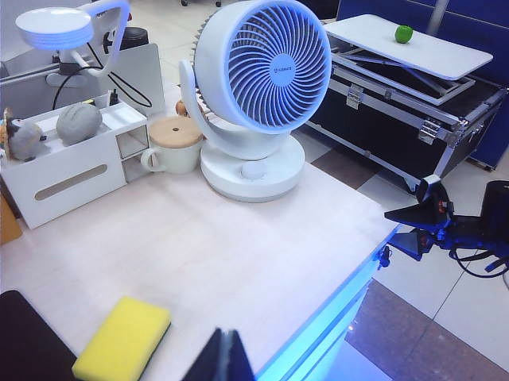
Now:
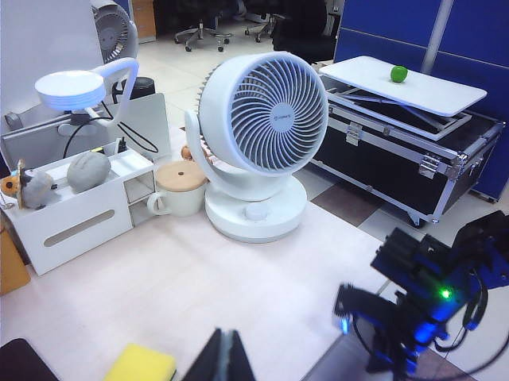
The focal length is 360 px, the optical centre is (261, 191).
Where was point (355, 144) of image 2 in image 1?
[356, 107]
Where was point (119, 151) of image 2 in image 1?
[111, 103]
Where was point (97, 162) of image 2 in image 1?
[87, 114]
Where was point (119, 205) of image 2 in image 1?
[112, 160]
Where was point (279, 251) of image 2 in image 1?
[275, 210]
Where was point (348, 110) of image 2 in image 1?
[350, 72]
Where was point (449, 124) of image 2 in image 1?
[452, 88]
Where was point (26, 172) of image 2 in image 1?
[13, 122]
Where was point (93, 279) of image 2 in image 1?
[86, 234]
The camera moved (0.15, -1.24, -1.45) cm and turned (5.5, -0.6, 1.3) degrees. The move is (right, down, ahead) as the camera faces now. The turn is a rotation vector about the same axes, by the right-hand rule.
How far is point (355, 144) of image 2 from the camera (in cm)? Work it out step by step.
In image 1: (356, 107)
Lens distortion: small
Without the rotation = (356, 107) rotated by (-5.5, 0.6, -1.3) degrees = (357, 140)
Shift in y = 140 - 144 = -4 px, too small to triangulate
Depth ≈ 189.7 cm
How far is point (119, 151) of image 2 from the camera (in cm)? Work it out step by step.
In image 1: (111, 103)
Lens distortion: small
Without the rotation = (111, 103) rotated by (-5.5, 0.6, -1.3) degrees = (117, 142)
Shift in y = 142 - 151 = -9 px, too small to triangulate
Depth ≈ 69.5 cm
